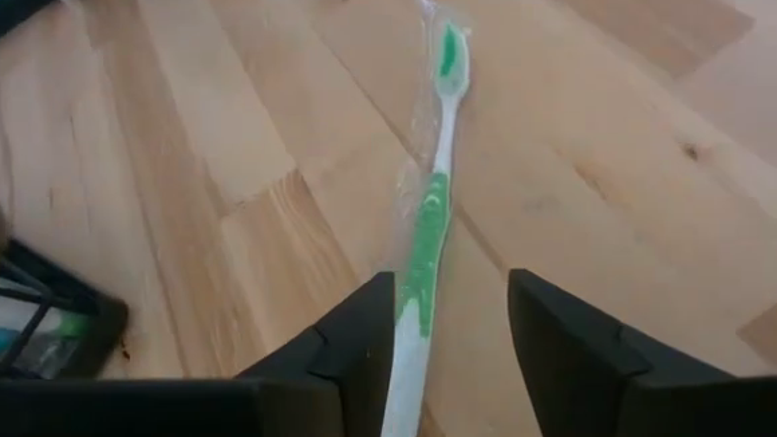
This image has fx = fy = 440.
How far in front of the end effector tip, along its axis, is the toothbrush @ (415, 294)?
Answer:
The toothbrush @ (415, 294): 35 mm.
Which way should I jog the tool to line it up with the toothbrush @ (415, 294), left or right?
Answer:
Left.
